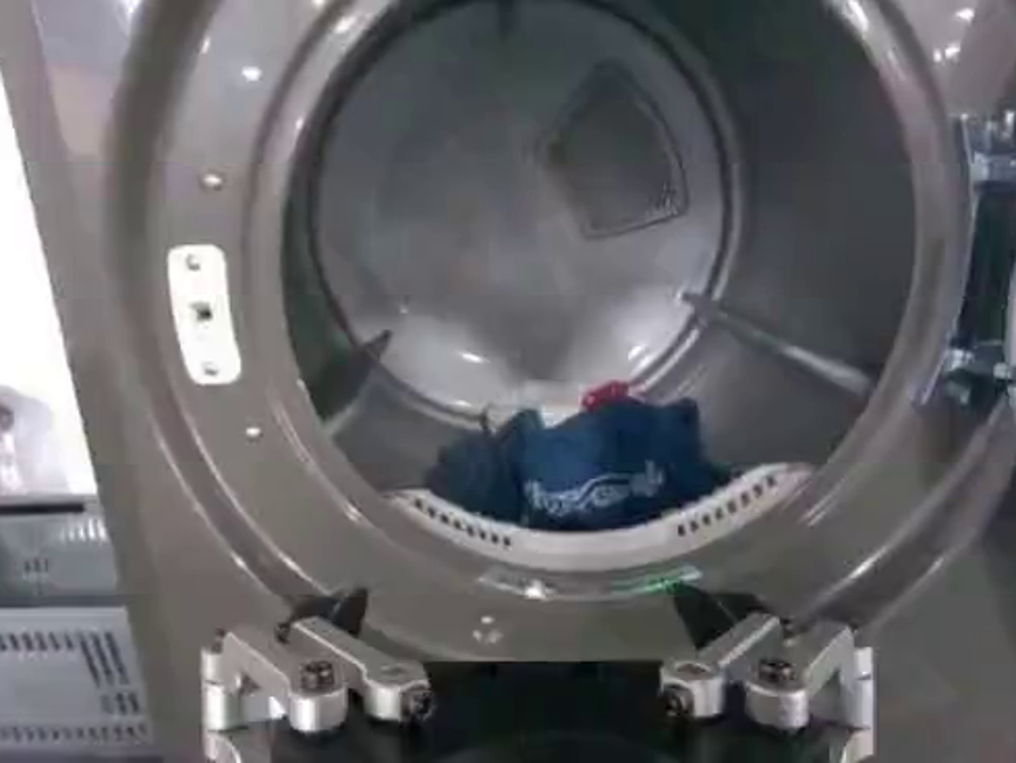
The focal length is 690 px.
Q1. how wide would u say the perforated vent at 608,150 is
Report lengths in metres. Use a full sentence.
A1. A grasp on the perforated vent at 608,150 requires a jaw opening of about 0.022 metres.

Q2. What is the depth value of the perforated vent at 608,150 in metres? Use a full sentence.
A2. The distance from the camera to the perforated vent at 608,150 is 0.131 metres.

